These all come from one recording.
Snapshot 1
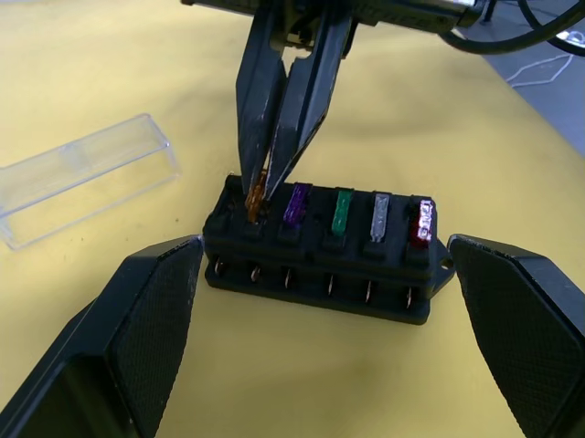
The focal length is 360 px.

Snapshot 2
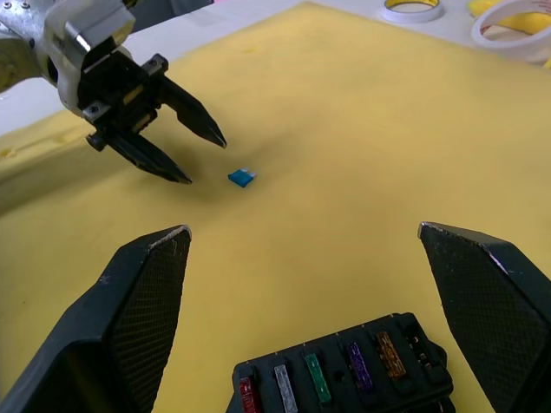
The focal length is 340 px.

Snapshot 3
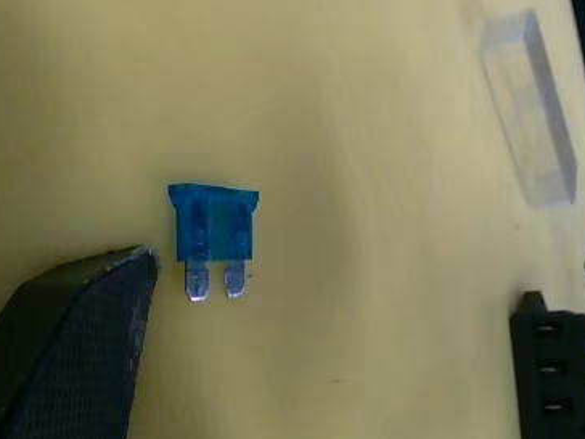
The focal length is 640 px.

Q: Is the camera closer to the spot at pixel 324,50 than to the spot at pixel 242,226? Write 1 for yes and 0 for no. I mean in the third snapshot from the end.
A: 1
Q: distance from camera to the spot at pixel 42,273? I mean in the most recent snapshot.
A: approximately 8.1 centimeters
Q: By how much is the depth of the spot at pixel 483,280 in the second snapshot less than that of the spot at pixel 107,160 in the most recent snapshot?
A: 2.1 centimeters
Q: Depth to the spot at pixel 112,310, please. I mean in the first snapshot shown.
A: approximately 6.3 centimeters
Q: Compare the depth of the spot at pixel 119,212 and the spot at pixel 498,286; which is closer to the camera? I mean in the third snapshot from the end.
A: the spot at pixel 498,286
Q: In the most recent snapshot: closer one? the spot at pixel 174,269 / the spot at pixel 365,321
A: the spot at pixel 174,269
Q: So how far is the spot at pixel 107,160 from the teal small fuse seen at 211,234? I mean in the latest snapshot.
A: approximately 2.1 centimeters
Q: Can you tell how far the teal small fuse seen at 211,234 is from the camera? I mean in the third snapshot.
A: approximately 10.6 centimeters
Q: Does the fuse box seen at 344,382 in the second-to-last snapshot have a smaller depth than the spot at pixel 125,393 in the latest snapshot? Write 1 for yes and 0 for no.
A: 0
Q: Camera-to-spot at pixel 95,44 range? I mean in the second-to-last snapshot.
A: approximately 19.3 centimeters
